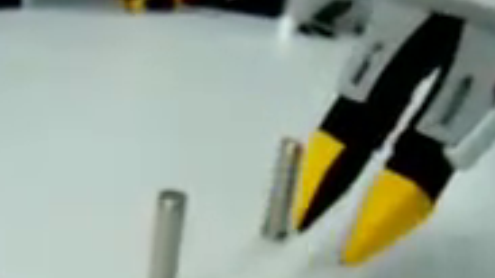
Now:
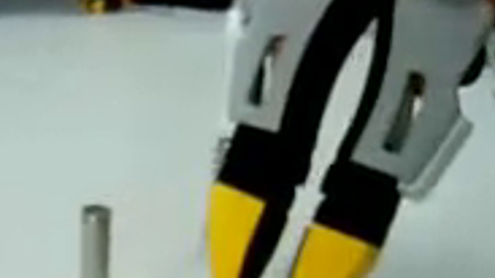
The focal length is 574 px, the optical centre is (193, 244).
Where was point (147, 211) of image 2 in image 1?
[208, 205]
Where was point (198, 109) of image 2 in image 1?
[255, 110]
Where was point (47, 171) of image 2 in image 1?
[107, 159]
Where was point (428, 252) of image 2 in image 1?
[472, 261]
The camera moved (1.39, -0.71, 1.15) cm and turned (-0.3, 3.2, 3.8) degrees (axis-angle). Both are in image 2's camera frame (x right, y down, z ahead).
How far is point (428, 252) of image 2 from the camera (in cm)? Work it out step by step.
In image 1: (472, 261)
Lens distortion: too large to triangulate
Estimated depth ≈ 33.7 cm
